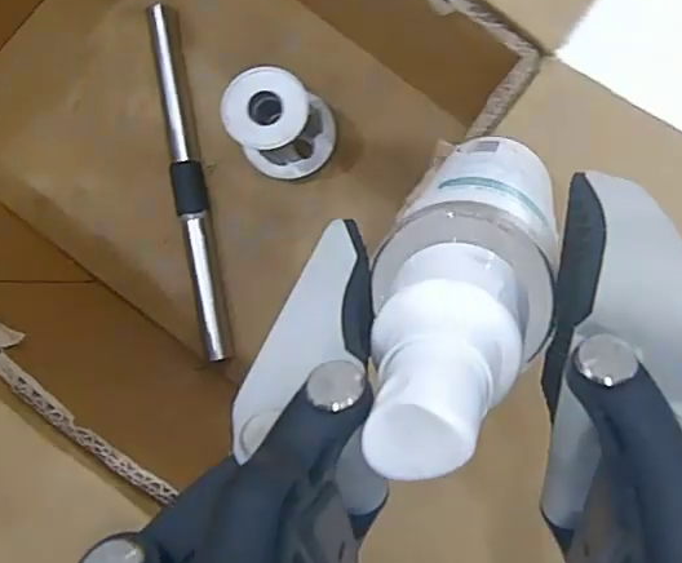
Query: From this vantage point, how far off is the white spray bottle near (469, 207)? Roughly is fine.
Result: The camera is 111 mm from the white spray bottle near (469, 207).
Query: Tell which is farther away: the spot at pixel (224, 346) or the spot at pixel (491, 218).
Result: I'd go with the spot at pixel (224, 346).
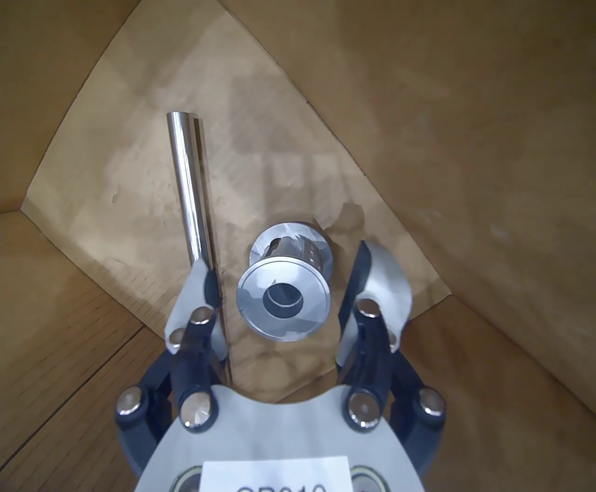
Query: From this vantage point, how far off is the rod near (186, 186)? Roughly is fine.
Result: The camera is 146 mm from the rod near (186, 186).
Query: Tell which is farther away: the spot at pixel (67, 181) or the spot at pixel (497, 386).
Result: I'd go with the spot at pixel (67, 181).
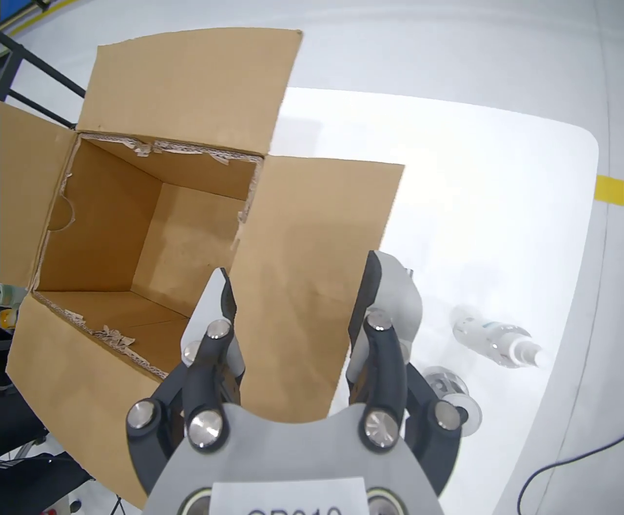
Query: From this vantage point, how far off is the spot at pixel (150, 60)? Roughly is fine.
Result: The camera is 257 mm from the spot at pixel (150, 60).
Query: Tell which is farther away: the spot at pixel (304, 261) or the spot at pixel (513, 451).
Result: I'd go with the spot at pixel (513, 451).
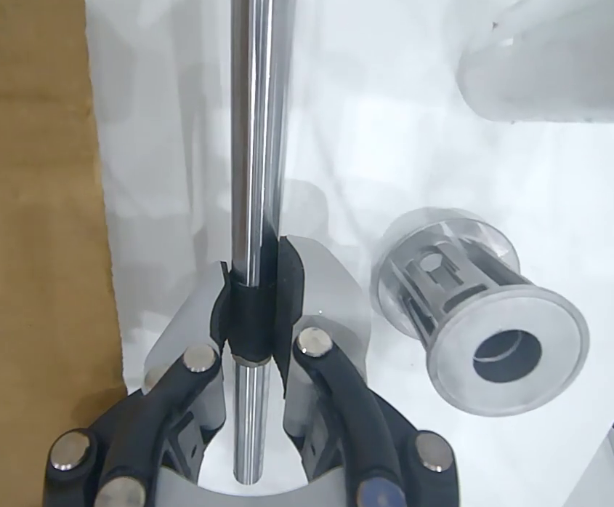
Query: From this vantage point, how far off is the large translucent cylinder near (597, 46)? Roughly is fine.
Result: The camera is 73 mm from the large translucent cylinder near (597, 46).
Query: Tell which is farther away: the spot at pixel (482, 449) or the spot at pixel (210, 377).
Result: I'd go with the spot at pixel (482, 449).
